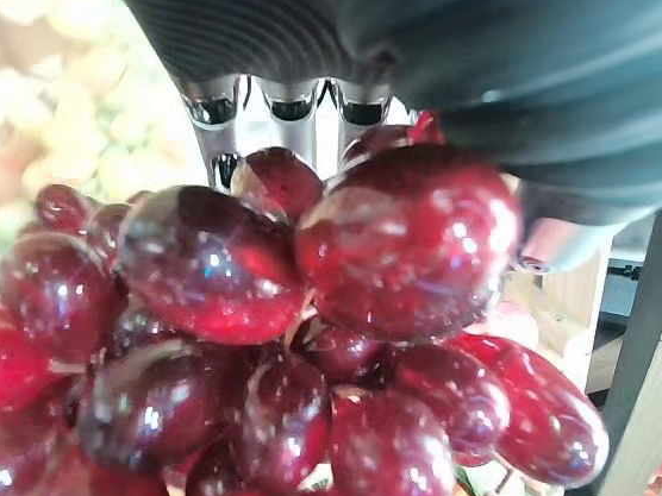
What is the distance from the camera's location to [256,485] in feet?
0.203

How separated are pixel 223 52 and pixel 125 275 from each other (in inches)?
1.86

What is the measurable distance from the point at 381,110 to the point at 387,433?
9.9 centimetres

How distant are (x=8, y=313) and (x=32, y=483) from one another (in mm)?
32

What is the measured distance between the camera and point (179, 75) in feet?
0.294

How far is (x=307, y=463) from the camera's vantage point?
0.203ft

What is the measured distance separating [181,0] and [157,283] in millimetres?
47

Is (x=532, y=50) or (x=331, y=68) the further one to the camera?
(x=331, y=68)

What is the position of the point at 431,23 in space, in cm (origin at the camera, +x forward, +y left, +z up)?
(4.5, -1.1, 2.6)

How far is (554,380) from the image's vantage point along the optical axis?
0.075 meters

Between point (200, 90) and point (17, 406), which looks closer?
point (17, 406)

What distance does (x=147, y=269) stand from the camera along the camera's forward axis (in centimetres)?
6.0

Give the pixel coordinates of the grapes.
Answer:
(297, 327)

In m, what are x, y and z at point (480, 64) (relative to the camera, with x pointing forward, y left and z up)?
(0.047, -0.018, 0.022)

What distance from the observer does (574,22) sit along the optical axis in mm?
39

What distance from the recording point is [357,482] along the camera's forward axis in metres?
0.061

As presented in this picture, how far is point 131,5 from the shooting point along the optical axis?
71mm
